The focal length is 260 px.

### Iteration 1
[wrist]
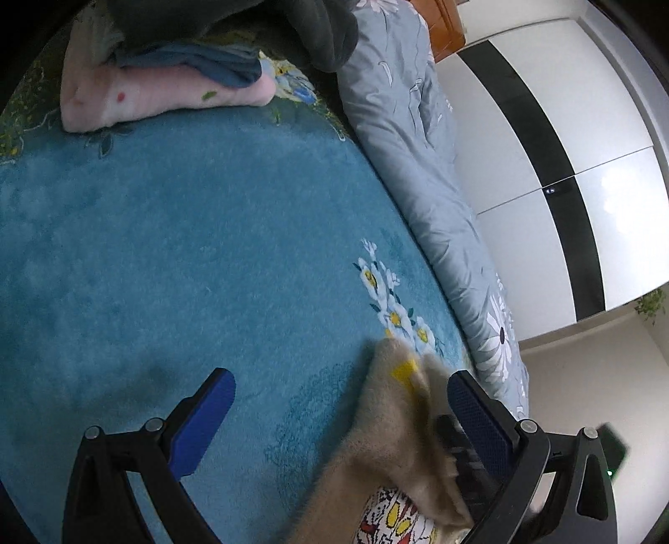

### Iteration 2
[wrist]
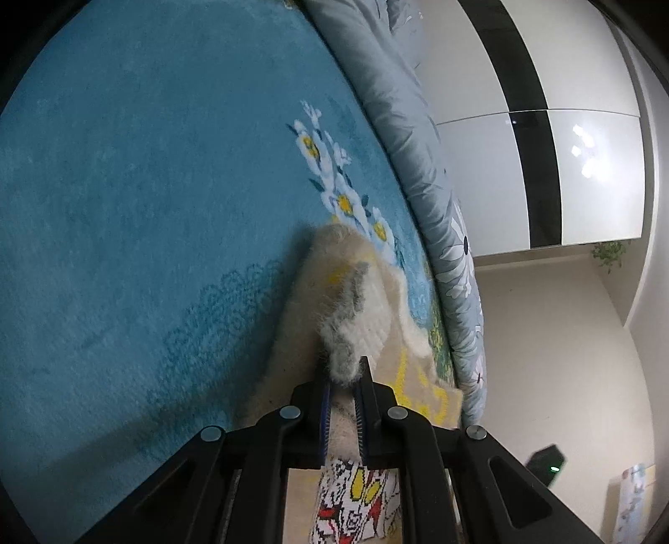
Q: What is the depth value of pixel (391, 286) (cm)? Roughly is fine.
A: 23cm
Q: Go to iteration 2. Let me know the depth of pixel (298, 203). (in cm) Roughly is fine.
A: 17cm
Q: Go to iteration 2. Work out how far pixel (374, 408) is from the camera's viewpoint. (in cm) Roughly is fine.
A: 8cm
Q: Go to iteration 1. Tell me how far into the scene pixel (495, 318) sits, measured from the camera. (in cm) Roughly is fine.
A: 55cm
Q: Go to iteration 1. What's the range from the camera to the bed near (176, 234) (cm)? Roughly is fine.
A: 15cm
